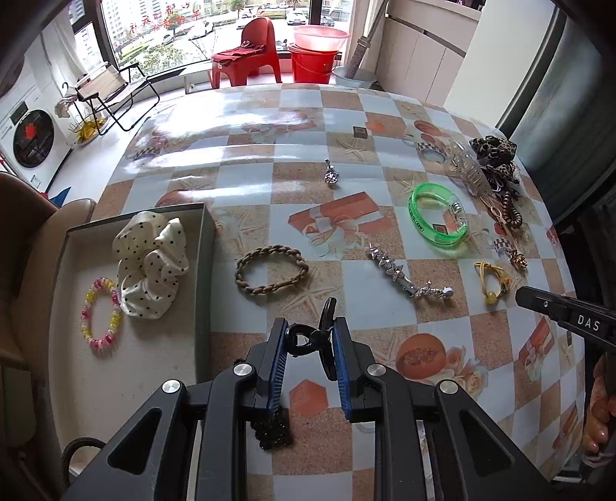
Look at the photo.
The picture puts the point at (349, 63) at a depth of 123.9 cm.
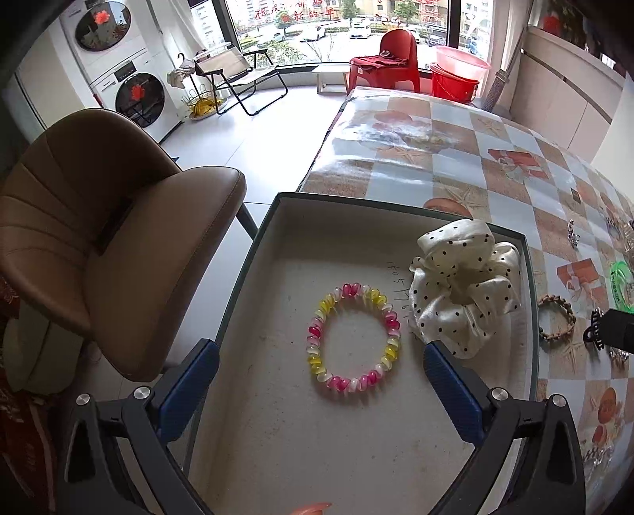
The picture puts the point at (200, 453) at a depth of 11.8 cm.
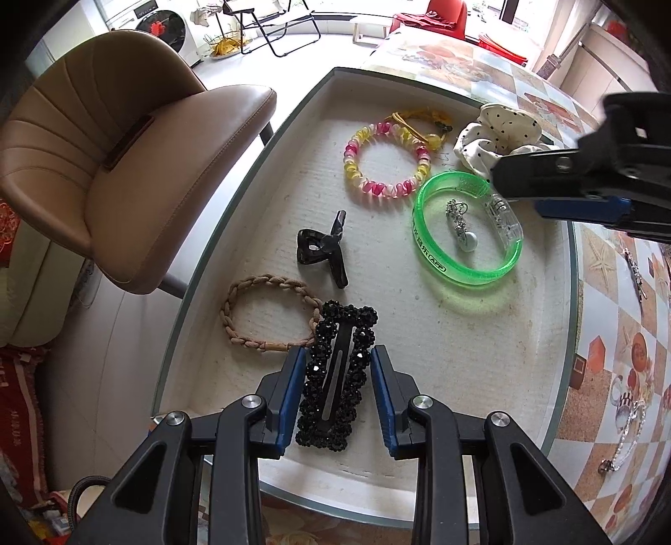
The picture puts the point at (509, 120) at a depth of 13.6 cm.
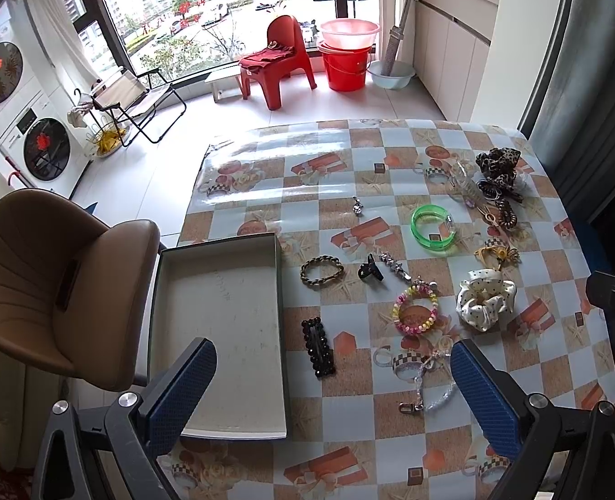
The picture puts the point at (283, 116) at a depth of 159.3 cm.
